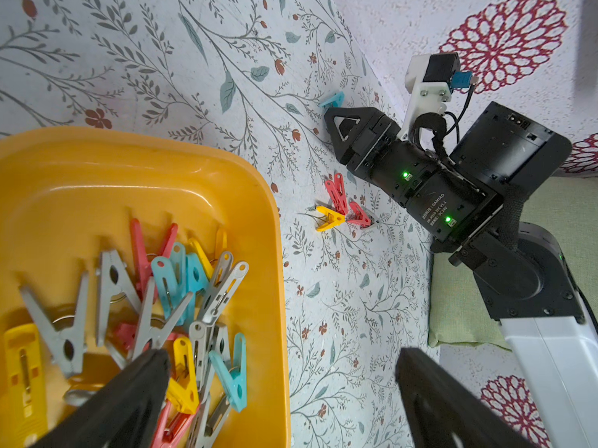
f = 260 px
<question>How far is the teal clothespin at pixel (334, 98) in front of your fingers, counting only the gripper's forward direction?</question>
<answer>About 33.1 cm, forward only.</answer>
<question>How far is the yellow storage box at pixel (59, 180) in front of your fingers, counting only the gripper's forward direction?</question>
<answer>About 8.1 cm, forward only.</answer>
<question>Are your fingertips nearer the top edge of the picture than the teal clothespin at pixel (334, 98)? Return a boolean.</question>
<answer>False.</answer>
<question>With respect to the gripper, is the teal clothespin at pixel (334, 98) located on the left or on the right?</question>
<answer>Right for the teal clothespin at pixel (334, 98).</answer>
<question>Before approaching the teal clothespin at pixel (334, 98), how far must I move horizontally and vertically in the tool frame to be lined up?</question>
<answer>To line the gripper up with the teal clothespin at pixel (334, 98) in its own frame, it should move 6.5 cm to the right and 6.7 cm up.</answer>
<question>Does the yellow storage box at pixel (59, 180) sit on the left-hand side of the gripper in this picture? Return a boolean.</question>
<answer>true</answer>
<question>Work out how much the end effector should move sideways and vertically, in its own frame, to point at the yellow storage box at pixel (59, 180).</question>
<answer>It's 13.4 cm to the left and 3.9 cm up.</answer>
